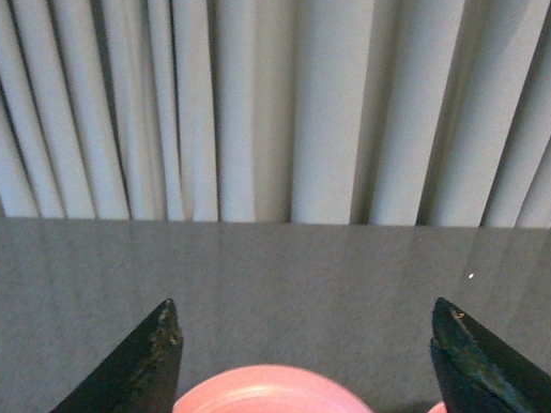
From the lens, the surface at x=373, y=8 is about 0.539 m away.
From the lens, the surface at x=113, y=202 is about 0.654 m away.
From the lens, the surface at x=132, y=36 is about 0.527 m away.
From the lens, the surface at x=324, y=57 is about 0.553 m away.
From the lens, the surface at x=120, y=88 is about 0.560 m away.
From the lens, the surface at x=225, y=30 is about 0.534 m away.
